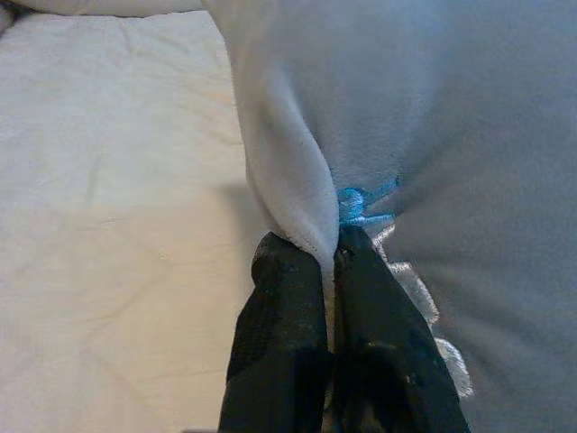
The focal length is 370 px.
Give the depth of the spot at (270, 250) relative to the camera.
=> 8.1 cm
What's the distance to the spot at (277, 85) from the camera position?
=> 9.3 cm
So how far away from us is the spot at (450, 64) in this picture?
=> 9.1 cm
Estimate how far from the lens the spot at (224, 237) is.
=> 36.7 cm
